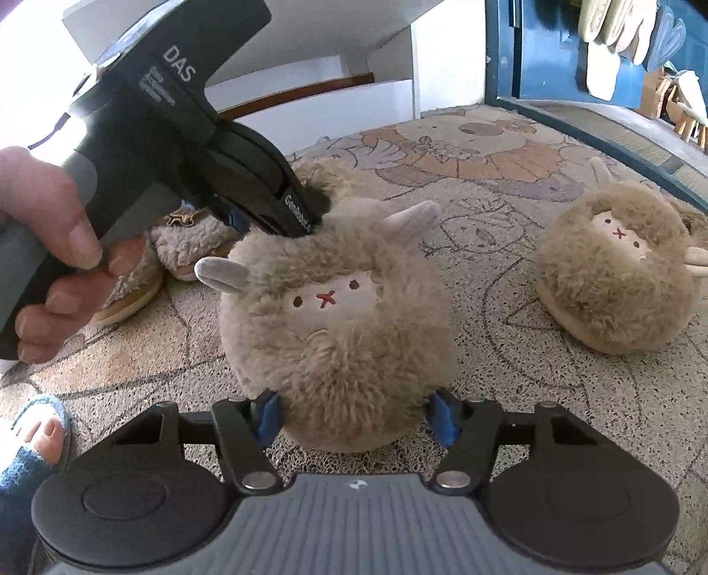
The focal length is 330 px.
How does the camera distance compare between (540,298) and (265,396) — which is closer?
(265,396)

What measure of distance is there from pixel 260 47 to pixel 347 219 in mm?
411

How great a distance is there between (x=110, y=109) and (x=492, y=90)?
2.501ft

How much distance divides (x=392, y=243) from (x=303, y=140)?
40.5cm

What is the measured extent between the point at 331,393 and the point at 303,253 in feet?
0.195

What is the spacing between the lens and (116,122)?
0.079m

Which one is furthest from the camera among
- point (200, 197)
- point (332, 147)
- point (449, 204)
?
point (332, 147)

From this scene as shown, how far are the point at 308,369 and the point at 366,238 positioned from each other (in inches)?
2.46

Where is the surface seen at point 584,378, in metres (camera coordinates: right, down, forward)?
(0.152, 0.049, 0.179)

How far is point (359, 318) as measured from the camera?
0.123 metres

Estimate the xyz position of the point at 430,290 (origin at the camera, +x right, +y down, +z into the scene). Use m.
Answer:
(0.030, -0.006, 0.129)

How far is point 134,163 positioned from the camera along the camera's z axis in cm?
10.0

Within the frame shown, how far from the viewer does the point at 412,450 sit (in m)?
0.169

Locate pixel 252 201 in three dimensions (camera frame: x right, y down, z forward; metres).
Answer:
(-0.043, -0.043, 0.129)

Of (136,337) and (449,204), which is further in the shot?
(449,204)

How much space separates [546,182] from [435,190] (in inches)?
6.18

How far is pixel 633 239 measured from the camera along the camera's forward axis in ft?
0.503

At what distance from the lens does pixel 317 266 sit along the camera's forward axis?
0.135 meters

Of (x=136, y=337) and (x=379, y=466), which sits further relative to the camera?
(x=136, y=337)

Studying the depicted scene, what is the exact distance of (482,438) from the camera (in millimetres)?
72

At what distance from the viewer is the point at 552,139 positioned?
458 mm

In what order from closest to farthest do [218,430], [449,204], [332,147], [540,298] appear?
[218,430] → [540,298] → [449,204] → [332,147]

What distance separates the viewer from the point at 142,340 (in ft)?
0.799
